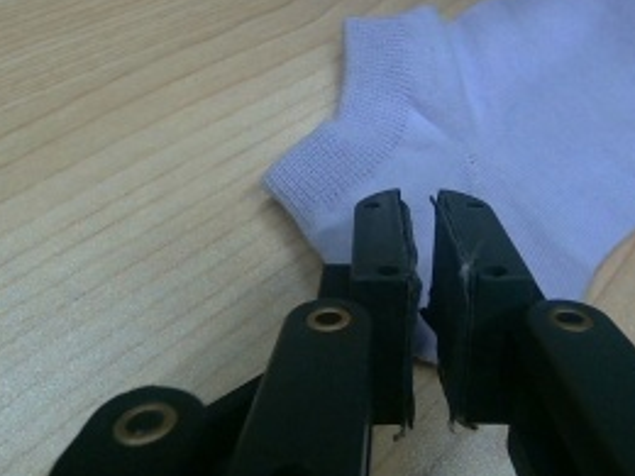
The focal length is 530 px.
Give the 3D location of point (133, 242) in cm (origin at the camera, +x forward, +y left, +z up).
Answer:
(12.2, 4.0, -0.1)

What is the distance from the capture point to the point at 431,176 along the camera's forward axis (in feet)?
0.387

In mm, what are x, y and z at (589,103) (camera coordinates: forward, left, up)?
(137, -75, 37)

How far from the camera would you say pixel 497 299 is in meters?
0.071

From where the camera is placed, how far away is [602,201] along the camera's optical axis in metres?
0.130

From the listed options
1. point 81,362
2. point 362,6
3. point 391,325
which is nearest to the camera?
point 391,325

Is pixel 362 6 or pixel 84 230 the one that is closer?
pixel 84 230

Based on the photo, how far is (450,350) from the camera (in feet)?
0.262

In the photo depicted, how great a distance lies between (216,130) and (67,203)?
0.038 m

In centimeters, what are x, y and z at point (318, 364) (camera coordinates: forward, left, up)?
(6.2, 0.0, -1.5)

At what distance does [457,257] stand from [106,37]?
0.120 metres

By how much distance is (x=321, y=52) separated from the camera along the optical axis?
0.495 feet

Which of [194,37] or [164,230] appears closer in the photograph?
[164,230]

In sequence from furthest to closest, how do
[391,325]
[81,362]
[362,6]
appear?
[362,6]
[81,362]
[391,325]

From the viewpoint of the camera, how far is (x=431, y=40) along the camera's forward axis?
138 mm

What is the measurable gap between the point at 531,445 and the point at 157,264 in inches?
3.33

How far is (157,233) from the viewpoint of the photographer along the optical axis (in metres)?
0.124

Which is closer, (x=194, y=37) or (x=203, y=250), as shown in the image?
(x=203, y=250)

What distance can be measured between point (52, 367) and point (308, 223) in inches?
2.27

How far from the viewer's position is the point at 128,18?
15.2 cm

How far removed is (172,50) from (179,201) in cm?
4.8

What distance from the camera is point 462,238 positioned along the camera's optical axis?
81mm

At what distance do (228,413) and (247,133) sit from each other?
8.6cm
